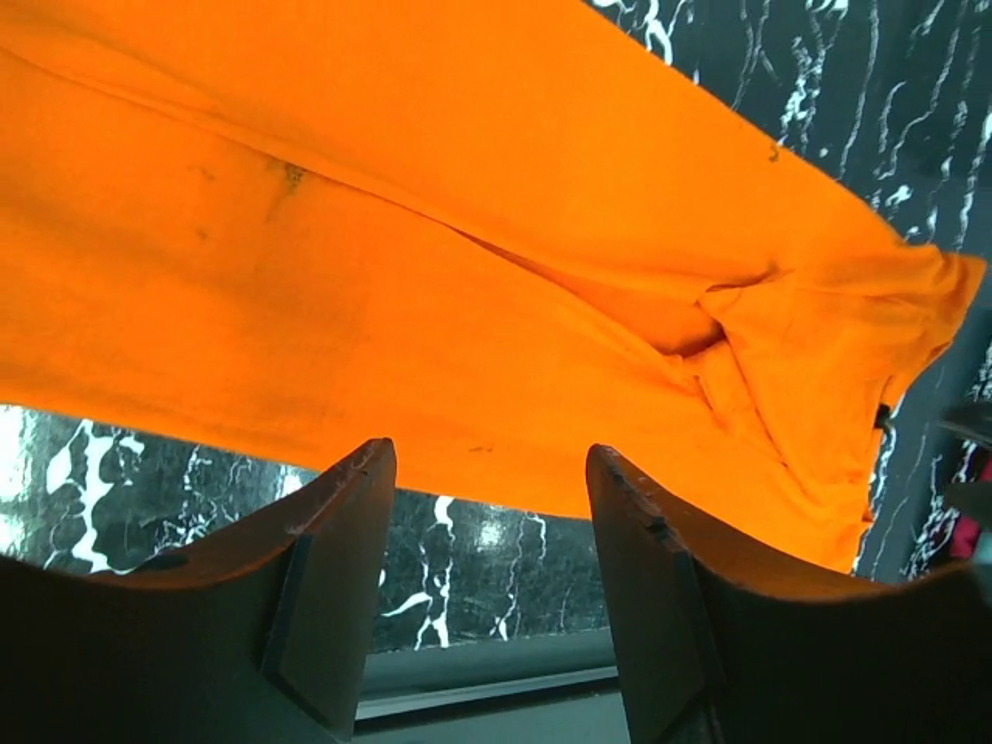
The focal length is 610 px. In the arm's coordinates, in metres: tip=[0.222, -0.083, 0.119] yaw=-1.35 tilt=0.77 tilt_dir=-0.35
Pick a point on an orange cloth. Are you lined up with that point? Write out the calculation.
Orange cloth: pixel (456, 228)
Going straight down, the gripper lands at: (370, 371)
Error right in the picture ≈ 0.037 m
Error up in the picture ≈ 0.054 m
Picture right, in the arm's axes = (cos(yaw), sin(yaw)) = (cos(-1.35), sin(-1.35)) = (0.219, -0.976)
Picture up, in the arm's axes = (-sin(yaw), cos(yaw)) = (0.976, 0.219)
Move = error right · picture right + error up · picture up = 0.037 · (0.219, -0.976) + 0.054 · (0.976, 0.219) = (0.061, -0.024) m
Target = tip + move = (0.222, -0.083) + (0.061, -0.024) = (0.283, -0.107) m
Length of the move = √(0.061² + (-0.024)²) = 0.066 m
Lined up (within 0.02 m)? 0.066 ≥ 0.02, so no
